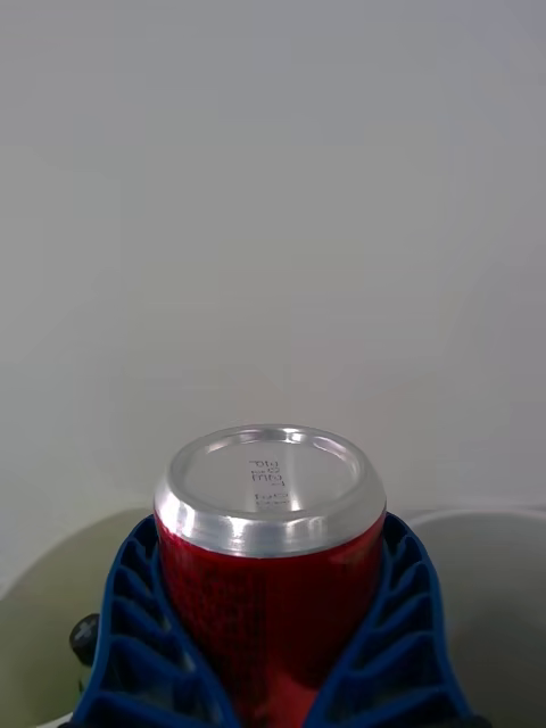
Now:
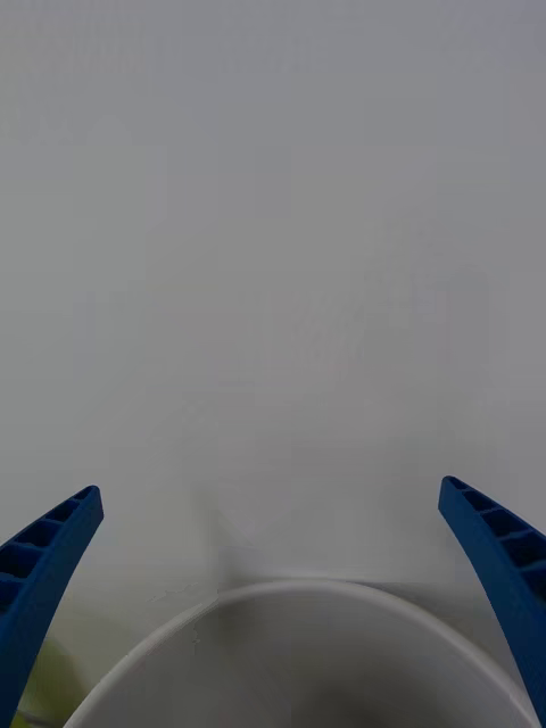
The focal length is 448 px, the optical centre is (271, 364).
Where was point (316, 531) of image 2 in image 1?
[491, 468]
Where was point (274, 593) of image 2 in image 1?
[459, 514]
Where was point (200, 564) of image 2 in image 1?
[398, 498]
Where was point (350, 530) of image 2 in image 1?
[517, 466]
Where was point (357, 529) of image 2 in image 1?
[523, 465]
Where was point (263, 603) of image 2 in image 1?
[450, 522]
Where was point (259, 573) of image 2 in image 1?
[444, 503]
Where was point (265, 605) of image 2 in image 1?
[452, 524]
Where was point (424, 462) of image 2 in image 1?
out of view
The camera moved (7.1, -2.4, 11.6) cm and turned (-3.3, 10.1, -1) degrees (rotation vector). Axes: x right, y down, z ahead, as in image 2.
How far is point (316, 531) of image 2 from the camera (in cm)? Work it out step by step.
Match in image 1: (491, 468)
Lens distortion: small
Corrected for the turn = (491, 468) rotated by (3.3, -10.1, 1) degrees = (397, 438)
Disparity in y = 438 - 531 = -93 px
Pixels from centre = 438 - 364 = 74 px
Depth = (focal length × move down - pixels from centre × move ahead) / disparity = (448 × (-2.4) - 74 × 11.6) / (-93) = (-1075.2 - 858.4) / (-93) = -1933.6 / (-93) = 20.8 cm
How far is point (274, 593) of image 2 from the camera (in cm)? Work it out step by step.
Match in image 1: (459, 514)
Lens distortion: small
Corrected for the turn = (459, 514) rotated by (3.3, -10.1, 1) degrees = (367, 481)
Disparity in y = 481 - 593 = -112 px
Pixels from centre = 481 - 364 = 117 px
Depth = (focal length × move down - pixels from centre × move ahead) / disparity = (448 × (-2.4) - 117 × 11.6) / (-112) = (-1075.2 - 1357.2) / (-112) = -2432.4 / (-112) = 21.7 cm
